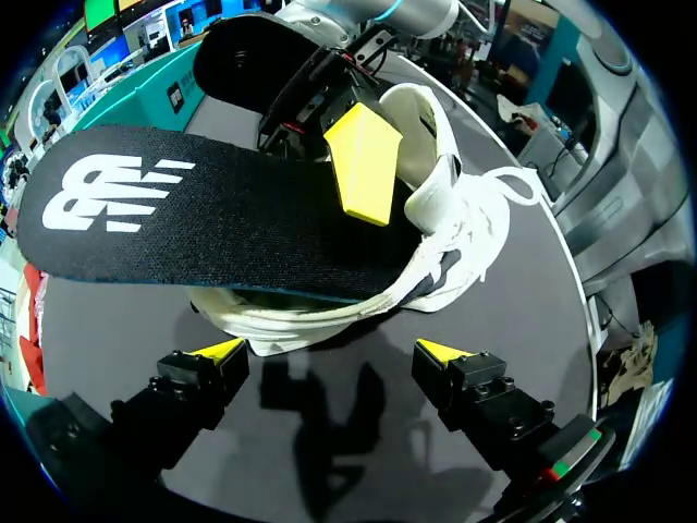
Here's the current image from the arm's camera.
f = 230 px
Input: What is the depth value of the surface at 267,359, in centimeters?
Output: ~17.3 centimeters.
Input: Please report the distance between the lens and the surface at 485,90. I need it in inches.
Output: ~80.0 inches.
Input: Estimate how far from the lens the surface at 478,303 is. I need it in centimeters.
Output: ~20.2 centimeters.
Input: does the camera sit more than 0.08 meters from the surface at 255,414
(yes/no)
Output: Yes.
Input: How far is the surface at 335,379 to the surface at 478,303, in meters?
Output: ~0.158 meters.
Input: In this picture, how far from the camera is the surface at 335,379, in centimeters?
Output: ~17.0 centimeters.
